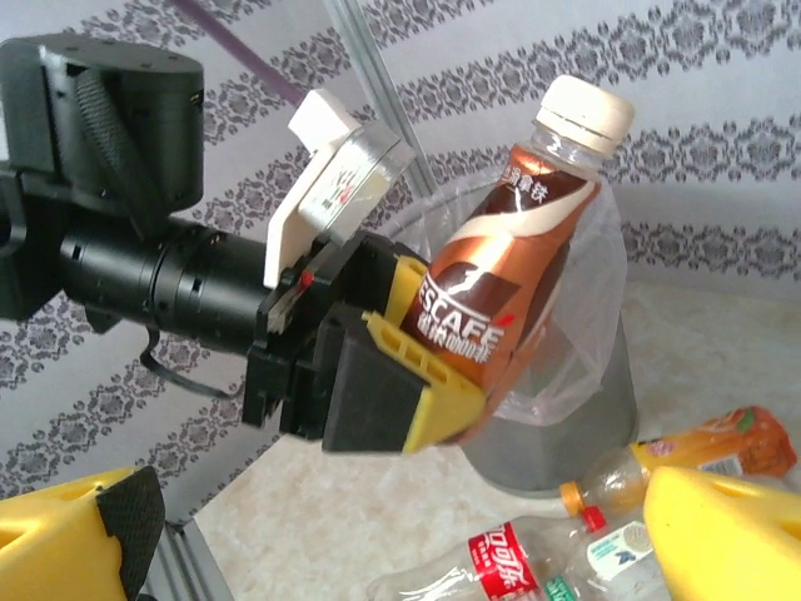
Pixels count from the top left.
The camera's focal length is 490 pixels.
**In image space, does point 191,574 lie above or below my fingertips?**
below

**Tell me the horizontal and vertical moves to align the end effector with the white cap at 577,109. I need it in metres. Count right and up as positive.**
[0.062, 0.060]

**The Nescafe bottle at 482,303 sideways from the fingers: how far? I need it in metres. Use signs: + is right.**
0.032

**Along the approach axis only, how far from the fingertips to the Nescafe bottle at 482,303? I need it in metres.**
0.108

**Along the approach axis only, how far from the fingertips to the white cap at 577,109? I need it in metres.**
0.117

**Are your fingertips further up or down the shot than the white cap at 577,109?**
down

